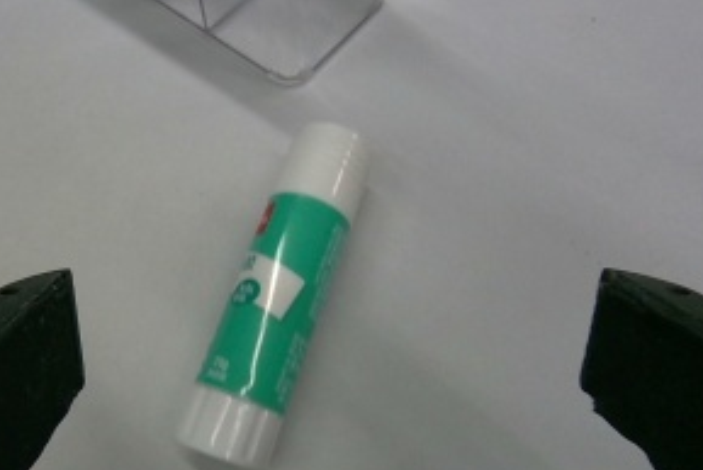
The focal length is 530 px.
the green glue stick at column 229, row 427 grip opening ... 23 mm
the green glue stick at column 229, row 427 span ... 96 mm
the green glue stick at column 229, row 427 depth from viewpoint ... 124 mm
